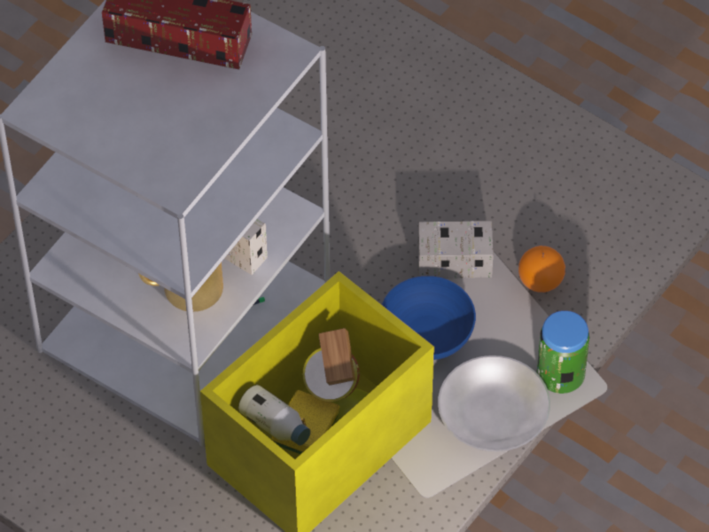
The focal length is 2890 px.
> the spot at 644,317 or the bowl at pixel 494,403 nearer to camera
the bowl at pixel 494,403
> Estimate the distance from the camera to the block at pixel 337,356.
~4.41 m
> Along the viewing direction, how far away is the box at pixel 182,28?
~4.13 m
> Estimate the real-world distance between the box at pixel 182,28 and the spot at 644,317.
~1.79 m
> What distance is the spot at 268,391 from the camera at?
~4.49 m
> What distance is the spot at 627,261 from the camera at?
~4.73 m
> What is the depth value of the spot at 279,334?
~4.40 m
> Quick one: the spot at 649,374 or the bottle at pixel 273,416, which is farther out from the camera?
the spot at 649,374
